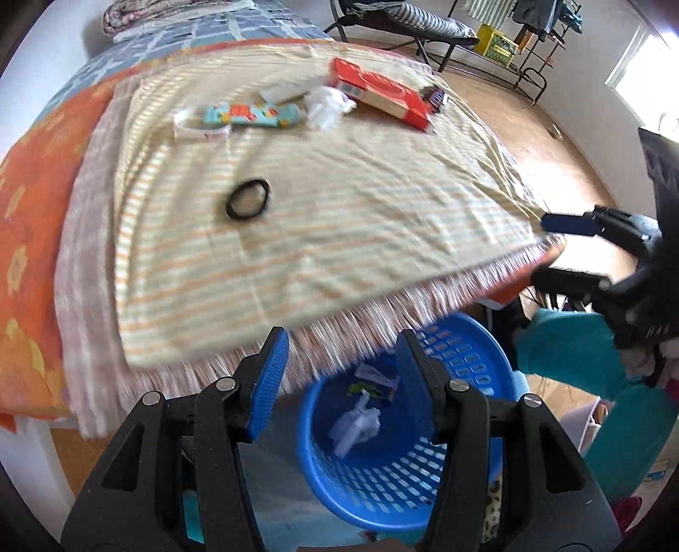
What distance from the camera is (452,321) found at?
0.270 meters

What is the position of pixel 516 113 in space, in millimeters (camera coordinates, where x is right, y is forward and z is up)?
(1359, 1414, 1197)

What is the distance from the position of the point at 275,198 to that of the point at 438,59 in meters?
2.110

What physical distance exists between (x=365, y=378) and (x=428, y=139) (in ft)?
1.307

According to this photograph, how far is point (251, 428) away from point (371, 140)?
28.5 cm

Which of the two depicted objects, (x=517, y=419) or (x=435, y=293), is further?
(x=435, y=293)

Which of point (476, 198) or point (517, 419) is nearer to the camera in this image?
point (517, 419)

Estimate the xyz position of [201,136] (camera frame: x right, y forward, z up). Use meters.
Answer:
(-0.140, 0.211, 0.132)

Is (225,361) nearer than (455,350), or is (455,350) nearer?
(225,361)

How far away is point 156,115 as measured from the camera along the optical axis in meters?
0.220

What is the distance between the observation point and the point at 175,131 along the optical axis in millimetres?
205

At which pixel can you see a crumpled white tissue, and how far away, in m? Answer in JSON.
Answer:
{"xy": [357, 427], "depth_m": 0.378}

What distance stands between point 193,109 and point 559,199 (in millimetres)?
1556

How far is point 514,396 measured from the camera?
0.766ft

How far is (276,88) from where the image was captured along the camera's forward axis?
27.2 cm

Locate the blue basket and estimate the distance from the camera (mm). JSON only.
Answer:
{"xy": [408, 480], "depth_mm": 267}

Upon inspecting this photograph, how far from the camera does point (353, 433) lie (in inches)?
14.53

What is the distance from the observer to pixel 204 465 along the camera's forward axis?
0.043m

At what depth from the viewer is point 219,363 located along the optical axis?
0.150 meters
